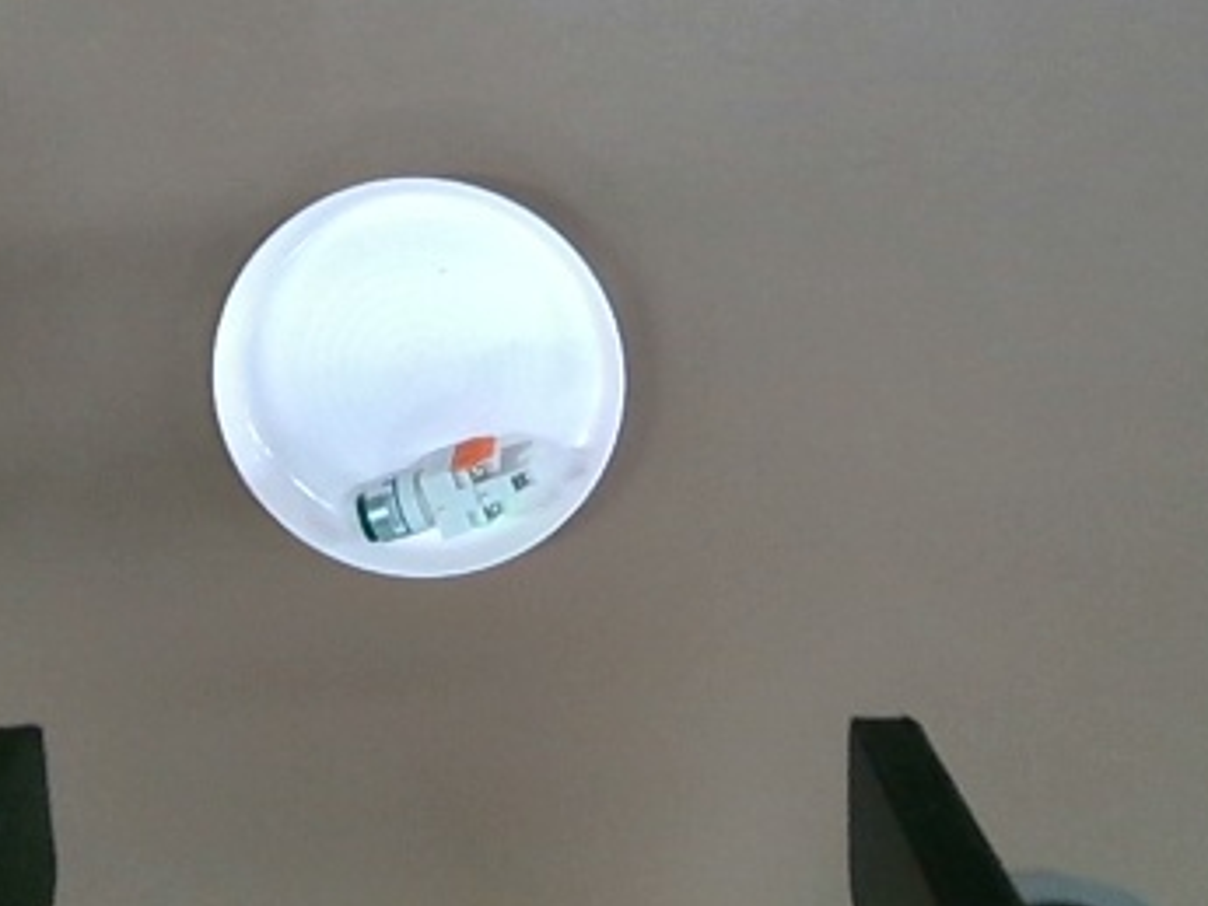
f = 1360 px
[INFO] the plate breadth: 7.2 in.
